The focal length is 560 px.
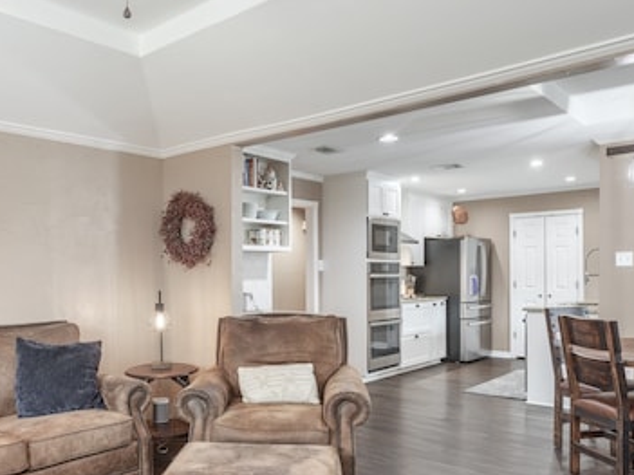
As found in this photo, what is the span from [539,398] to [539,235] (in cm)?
369

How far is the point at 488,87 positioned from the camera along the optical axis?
3.35 metres

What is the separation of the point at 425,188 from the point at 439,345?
2.24 m

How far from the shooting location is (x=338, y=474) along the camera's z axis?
249 cm

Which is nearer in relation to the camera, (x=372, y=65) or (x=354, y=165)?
(x=372, y=65)

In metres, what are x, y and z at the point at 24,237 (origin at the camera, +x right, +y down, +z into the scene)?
(-2.07, 0.00, 3.73)

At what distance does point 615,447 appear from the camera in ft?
11.4

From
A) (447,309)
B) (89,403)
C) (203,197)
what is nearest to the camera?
(89,403)

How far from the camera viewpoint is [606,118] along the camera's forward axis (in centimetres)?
498

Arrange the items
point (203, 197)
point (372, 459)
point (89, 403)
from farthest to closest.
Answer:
point (203, 197) → point (372, 459) → point (89, 403)

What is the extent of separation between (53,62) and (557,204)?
723cm

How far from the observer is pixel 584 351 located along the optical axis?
359 cm

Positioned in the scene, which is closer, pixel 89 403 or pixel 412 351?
pixel 89 403

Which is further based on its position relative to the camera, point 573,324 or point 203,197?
point 203,197

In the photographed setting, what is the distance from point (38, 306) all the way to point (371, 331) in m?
3.87

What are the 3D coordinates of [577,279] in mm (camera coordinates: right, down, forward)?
(3613, 616, 8281)

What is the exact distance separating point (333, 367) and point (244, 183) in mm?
2033

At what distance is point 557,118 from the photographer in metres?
4.81

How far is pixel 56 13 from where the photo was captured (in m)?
3.18

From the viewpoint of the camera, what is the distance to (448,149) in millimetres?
5758

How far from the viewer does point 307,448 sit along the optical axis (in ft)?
8.88

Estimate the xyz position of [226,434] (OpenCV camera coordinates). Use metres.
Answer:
(-0.50, 1.08, 2.94)

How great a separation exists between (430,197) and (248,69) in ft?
18.0
